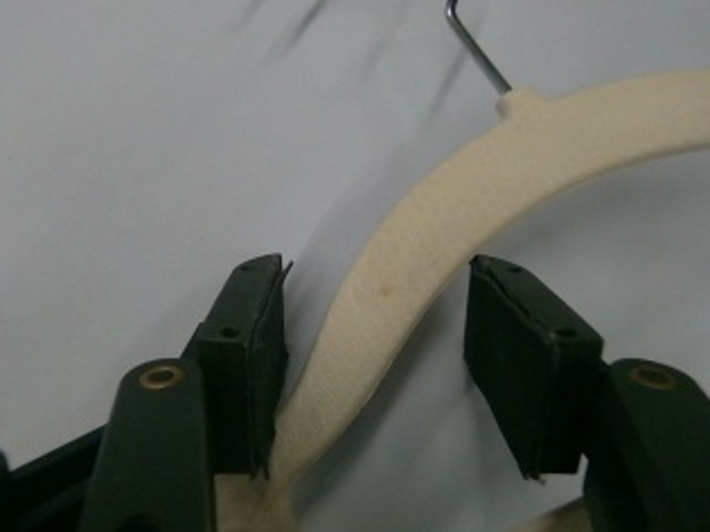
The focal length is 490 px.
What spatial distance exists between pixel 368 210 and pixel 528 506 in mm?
73

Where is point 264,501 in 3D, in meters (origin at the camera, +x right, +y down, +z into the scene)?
(-0.015, 0.039, 0.080)

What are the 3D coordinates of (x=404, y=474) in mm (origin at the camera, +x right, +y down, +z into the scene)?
(10, 42, 100)

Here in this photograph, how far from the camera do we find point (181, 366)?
0.068 meters

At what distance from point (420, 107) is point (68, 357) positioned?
4.23 inches

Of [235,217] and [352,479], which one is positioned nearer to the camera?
[352,479]

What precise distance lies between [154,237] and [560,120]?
3.64 inches

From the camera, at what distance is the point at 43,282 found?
0.112 metres

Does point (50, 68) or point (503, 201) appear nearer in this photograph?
point (503, 201)

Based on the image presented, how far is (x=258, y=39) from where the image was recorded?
0.464 feet

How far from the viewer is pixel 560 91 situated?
13.8cm

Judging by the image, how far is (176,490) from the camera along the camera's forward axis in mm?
49

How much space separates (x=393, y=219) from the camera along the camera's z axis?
0.080 meters

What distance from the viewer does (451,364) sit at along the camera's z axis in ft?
0.355

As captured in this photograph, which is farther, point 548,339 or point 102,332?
point 102,332

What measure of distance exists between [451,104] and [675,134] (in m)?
0.057

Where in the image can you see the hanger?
[436,208]

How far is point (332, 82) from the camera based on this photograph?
13.6 cm
